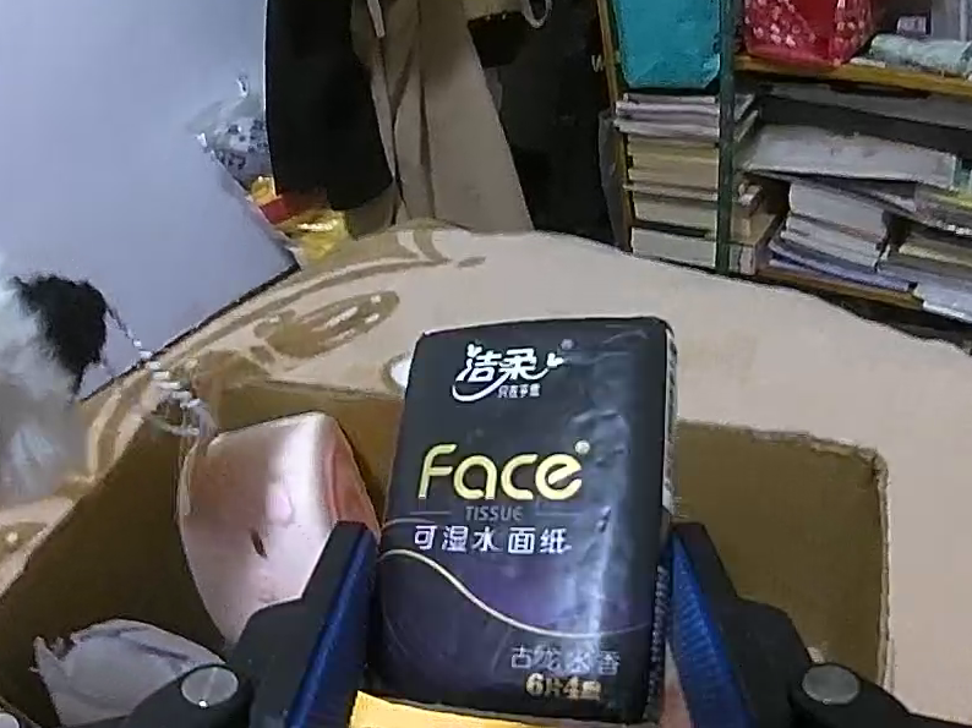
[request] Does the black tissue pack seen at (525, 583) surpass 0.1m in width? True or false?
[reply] False.
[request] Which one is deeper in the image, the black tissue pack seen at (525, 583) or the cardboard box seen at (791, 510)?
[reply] cardboard box
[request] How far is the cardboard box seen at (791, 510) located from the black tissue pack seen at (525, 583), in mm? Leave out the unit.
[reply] 133
